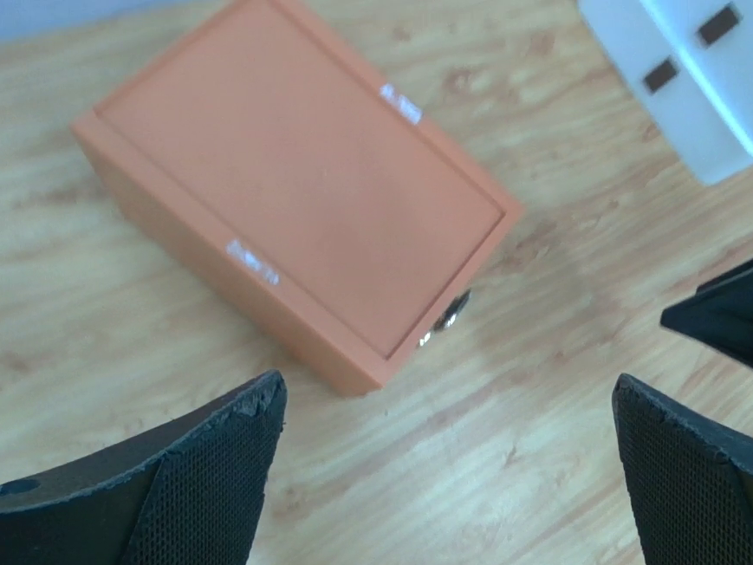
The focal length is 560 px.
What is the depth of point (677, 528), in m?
0.112
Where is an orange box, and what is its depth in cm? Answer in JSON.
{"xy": [274, 165], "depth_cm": 34.4}
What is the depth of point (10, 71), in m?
0.434
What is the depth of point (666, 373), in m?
0.587
